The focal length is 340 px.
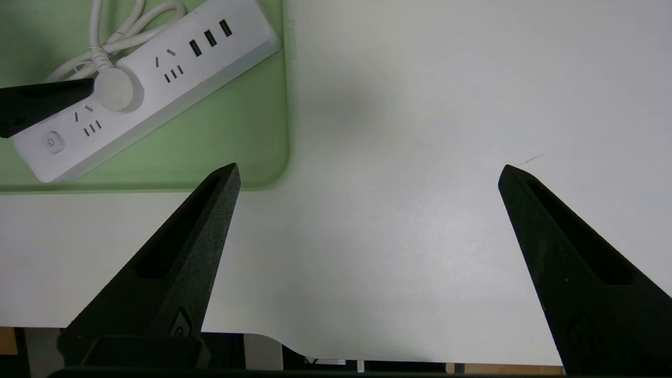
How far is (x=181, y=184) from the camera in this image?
0.308m

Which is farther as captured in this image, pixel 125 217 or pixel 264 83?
pixel 125 217

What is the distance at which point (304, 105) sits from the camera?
0.952 feet

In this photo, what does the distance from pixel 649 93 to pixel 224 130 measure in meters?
0.347

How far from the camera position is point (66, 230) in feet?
1.072

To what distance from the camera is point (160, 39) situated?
25.8 centimetres

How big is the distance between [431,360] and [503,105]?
0.769 feet

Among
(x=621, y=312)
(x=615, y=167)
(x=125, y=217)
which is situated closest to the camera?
(x=621, y=312)

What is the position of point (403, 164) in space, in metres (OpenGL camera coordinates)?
(0.055, 0.023, -0.290)

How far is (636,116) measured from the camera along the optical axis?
26.9 centimetres

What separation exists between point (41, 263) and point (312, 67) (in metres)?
0.329

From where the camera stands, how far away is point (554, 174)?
0.919 feet

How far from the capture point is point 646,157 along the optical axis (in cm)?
27.2

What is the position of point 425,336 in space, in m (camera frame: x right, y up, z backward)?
(0.079, -0.132, -0.310)

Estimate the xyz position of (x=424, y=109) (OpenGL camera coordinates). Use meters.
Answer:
(0.071, 0.067, -0.282)

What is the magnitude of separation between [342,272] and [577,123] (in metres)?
0.232

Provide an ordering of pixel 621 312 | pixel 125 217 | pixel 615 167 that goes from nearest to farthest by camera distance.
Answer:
pixel 621 312 → pixel 615 167 → pixel 125 217

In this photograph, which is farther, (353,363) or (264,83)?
(353,363)

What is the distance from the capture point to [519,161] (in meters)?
0.281

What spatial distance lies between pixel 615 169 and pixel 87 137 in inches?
17.01

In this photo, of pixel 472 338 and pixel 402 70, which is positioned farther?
pixel 472 338

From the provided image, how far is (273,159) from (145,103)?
0.109 metres

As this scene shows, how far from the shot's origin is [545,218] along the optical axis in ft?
0.293
